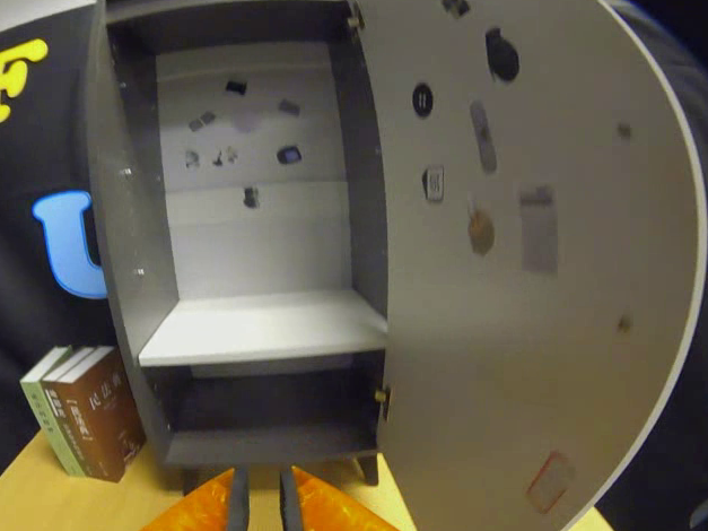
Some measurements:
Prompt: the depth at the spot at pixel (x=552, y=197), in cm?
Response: approximately 18.0cm

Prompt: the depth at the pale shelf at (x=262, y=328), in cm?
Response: approximately 51.0cm

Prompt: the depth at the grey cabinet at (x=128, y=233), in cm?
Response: approximately 41.8cm

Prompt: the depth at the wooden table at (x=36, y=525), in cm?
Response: approximately 28.2cm

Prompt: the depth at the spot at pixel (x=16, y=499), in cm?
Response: approximately 32.0cm

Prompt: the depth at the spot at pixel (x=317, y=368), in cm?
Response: approximately 76.7cm

